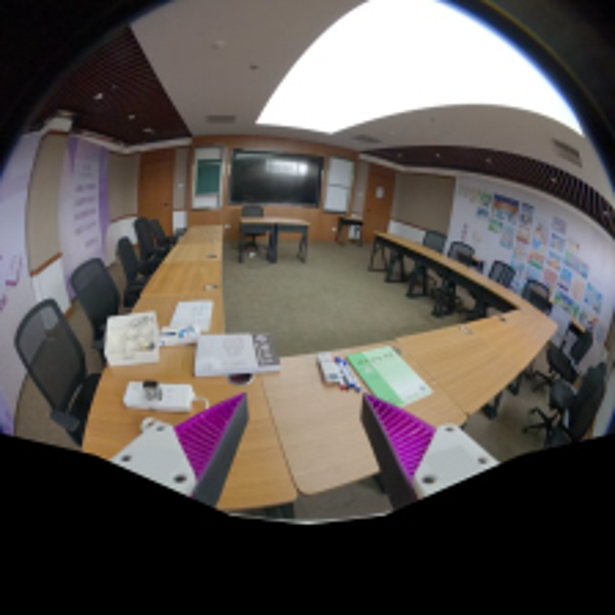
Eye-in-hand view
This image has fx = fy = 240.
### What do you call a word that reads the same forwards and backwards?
A word that reads the same in both directions is called a palindrome.

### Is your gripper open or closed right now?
My gripper is open, with a clear gap between its two fingers.

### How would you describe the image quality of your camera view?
Well lit, but fisheye-distorted and slightly blurry.

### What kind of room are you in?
I'm in what looks like a meeting room or classroom, with tables and black chairs arranged around an open carpeted area.

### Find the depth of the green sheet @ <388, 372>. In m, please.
It's about 0.80 m away.

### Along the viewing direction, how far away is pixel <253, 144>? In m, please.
Around 4.47 m.

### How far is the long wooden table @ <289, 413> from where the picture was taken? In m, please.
I'd say 0.62 m.

